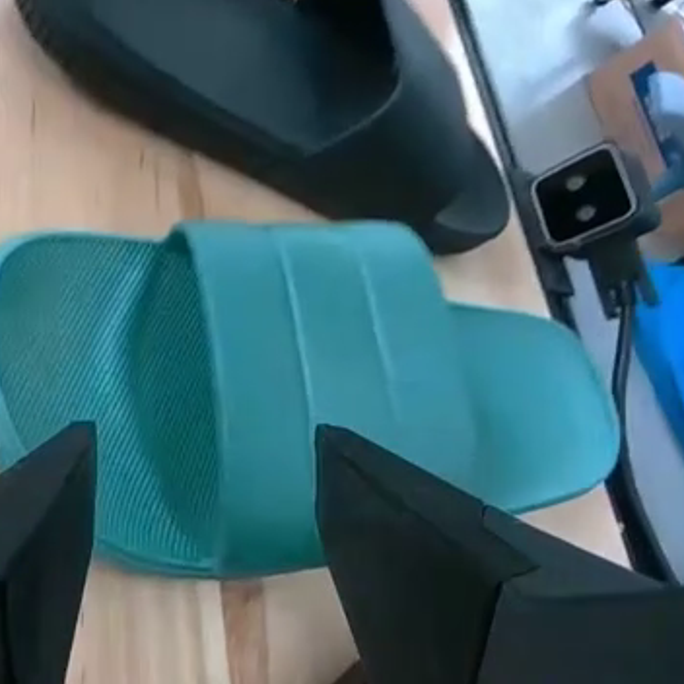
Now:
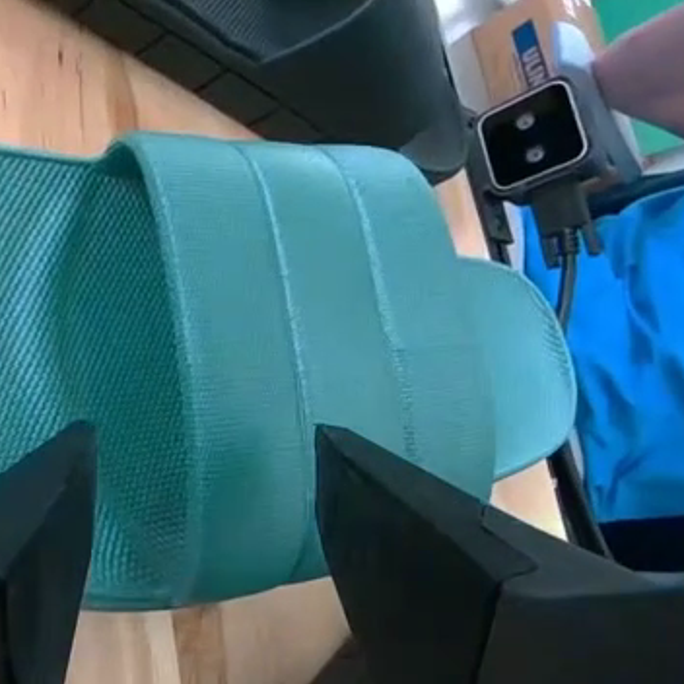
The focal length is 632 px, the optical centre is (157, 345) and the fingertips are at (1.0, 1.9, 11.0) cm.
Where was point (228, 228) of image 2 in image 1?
[253, 290]
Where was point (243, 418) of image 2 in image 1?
[261, 432]
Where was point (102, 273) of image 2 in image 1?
[165, 321]
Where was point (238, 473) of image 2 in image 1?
[257, 474]
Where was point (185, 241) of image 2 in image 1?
[218, 301]
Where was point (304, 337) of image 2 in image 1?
[312, 370]
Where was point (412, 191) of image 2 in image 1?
[410, 258]
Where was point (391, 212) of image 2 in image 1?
[390, 275]
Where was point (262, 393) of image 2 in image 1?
[277, 412]
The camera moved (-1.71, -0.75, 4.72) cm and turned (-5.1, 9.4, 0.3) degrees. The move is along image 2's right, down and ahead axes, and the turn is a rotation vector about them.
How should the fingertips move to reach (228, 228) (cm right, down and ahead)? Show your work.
Same point in image 1: (253, 290)
Lens distortion: small
Corrected for the turn = (253, 290) rotated by (5.1, -9.4, -0.3) degrees = (149, 233)
Parallax in x = 149 − 228 = -79 px
Pixels from centre = 149 − 157 = -8 px
Depth = (focal length × move right − pixels from centre × move ahead) / parallax = (632 × (-1.71) − (-8) × 4.72) / (-79) = (-1080.72 − (-37.76)) / (-79) = -1042.96 / (-79) = 13.2 cm
Right of the camera = (x − centre x) × depth / focal length = (228 − 157) × 13.2 / 632 = 1.5 cm
Down from the camera = (y − centre y) × depth / focal length = (228 − 345) × 13.2 / 632 = -2.4 cm
Offset = (right, down, depth) − fingertips = (1.5, -2.4, 13.2) − (1.0, 1.9, 11.0) = (0.5, -4.3, 2.2) cm
Between the fingers? no
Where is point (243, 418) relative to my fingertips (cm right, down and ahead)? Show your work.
Same point in image 1: (261, 432)
Lens distortion: small
Corrected for the turn = (261, 432) rotated by (5.1, -9.4, -0.3) degrees = (156, 374)
Parallax in x = 156 − 243 = -87 px
Pixels from centre = 156 − 157 = -1 px
Depth = (focal length × move right − pixels from centre × move ahead) / parallax = (632 × (-1.71) − (-1) × 4.72) / (-87) = (-1080.72 − (-4.72)) / (-87) = -1076 / (-87) = 12.4 cm
Right of the camera = (x − centre x) × depth / focal length = (243 − 157) × 12.4 / 632 = 1.7 cm
Down from the camera = (y − centre y) × depth / focal length = (418 − 345) × 12.4 / 632 = 1.4 cm
Offset = (right, down, depth) − fingertips = (1.7, 1.4, 12.4) − (1.0, 1.9, 11.0) = (0.7, -0.5, 1.4) cm
Between the fingers? no
